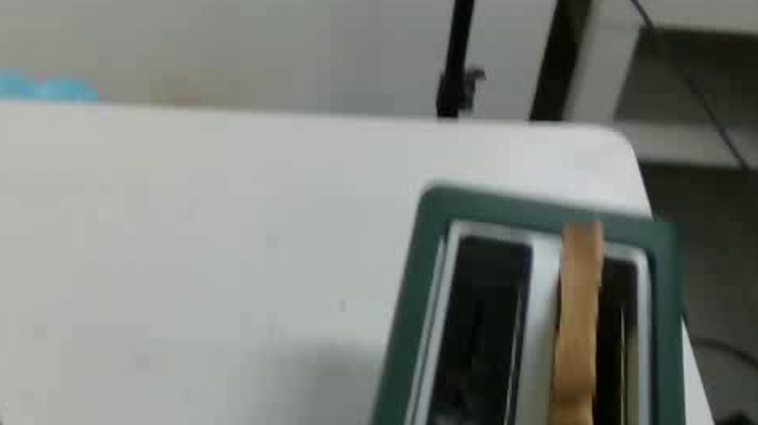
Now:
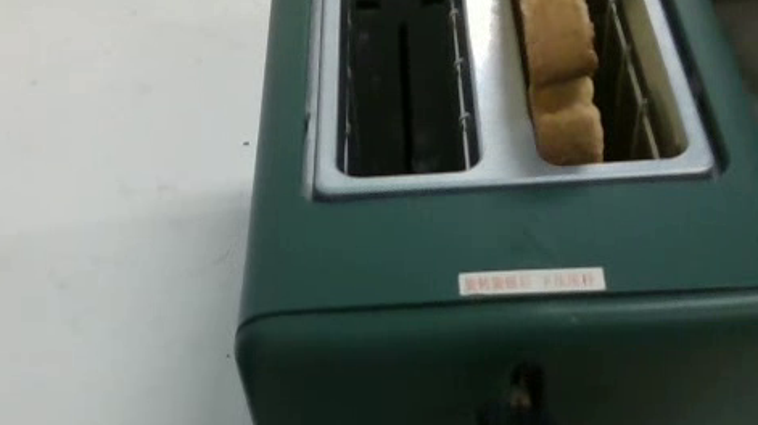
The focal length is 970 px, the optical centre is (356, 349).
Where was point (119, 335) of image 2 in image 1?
out of view
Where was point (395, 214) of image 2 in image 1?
out of view
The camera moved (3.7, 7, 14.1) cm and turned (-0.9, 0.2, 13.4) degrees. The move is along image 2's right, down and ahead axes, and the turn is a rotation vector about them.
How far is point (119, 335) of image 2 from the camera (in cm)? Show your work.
In image 1: out of view, so can't triangulate
Estimated depth ≈ 42.6 cm
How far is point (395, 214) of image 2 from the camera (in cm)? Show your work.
In image 1: out of view, so can't triangulate
Estimated depth ≈ 23.0 cm
